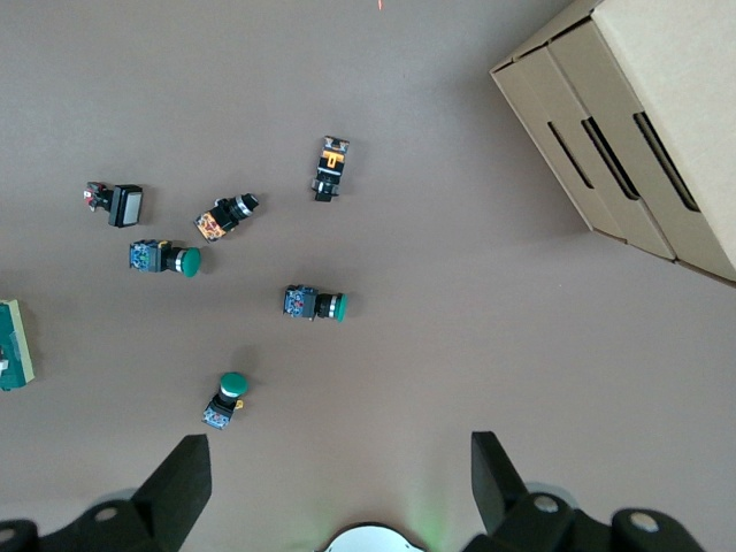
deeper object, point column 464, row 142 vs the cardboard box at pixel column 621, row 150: Point column 464, row 142
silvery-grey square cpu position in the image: Not in this picture
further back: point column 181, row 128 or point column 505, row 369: Point column 505, row 369
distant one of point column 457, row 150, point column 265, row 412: Point column 265, row 412
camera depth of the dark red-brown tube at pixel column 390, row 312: Not found
